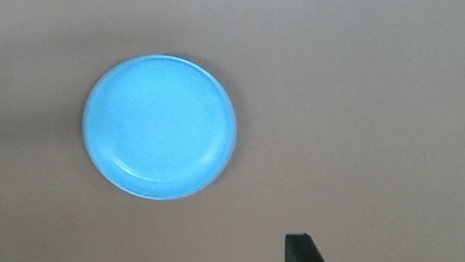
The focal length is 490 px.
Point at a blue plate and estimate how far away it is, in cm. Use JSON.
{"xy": [161, 132], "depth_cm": 66.2}
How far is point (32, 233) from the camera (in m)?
0.708
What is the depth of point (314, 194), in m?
0.681
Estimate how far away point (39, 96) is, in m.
0.671
